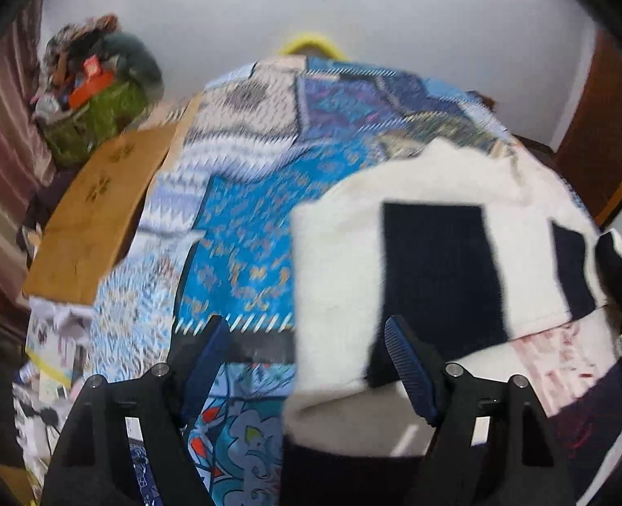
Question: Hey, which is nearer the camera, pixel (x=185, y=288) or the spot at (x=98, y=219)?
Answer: pixel (x=185, y=288)

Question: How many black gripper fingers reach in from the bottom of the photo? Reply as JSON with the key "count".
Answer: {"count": 2}

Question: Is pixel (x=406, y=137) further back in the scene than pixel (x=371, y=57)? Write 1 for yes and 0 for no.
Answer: 0

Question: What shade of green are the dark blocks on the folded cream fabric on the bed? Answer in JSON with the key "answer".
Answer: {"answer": "The dark blocks on the folded cream fabric aren't green; they are black or very dark navy."}

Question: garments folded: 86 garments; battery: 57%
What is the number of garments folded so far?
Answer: 86 garments

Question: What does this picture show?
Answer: A gripper is held over a bed covered with a mostly blue patchwork spread, with a folded cream and black fabric item lying on top and clutter along the left side.

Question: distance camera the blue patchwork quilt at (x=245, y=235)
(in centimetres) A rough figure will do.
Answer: 26 cm

